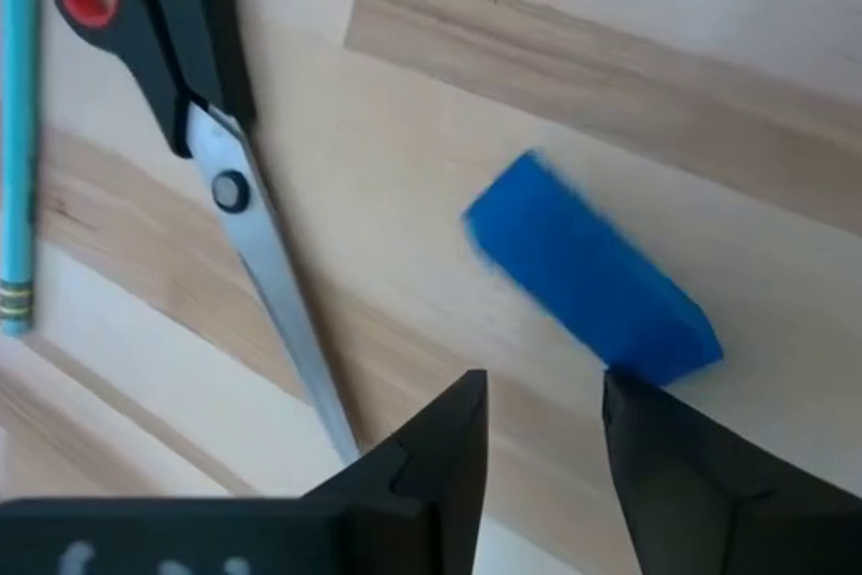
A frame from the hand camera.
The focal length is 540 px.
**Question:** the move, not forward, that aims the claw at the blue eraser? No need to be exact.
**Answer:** 1 centimeter to the right, then 2 centimeters up.

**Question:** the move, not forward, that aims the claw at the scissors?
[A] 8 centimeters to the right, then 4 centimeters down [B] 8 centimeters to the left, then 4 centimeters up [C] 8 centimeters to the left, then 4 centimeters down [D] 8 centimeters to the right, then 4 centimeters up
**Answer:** [B]

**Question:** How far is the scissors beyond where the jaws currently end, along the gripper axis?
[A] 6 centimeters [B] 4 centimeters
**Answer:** [B]

